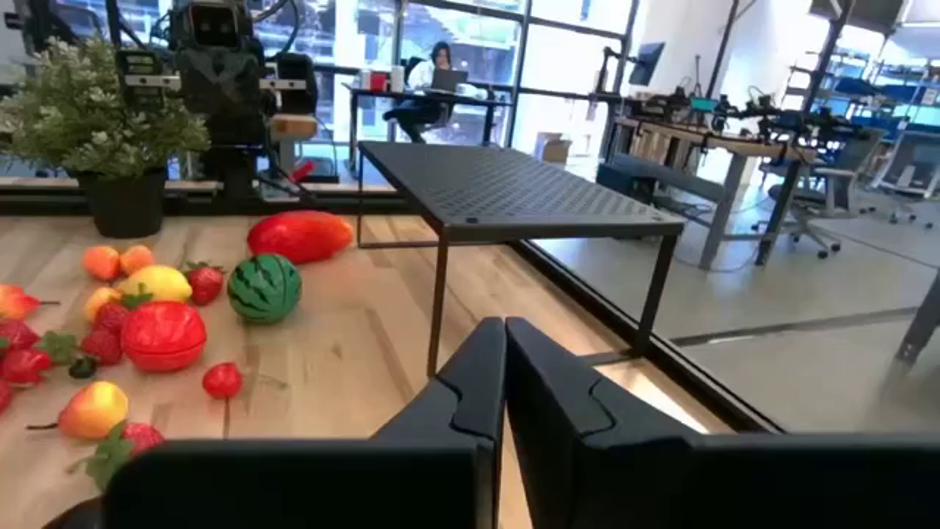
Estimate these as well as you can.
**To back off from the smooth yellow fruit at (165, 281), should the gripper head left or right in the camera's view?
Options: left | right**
right

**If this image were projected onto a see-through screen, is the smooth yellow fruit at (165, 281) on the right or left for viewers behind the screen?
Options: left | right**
right

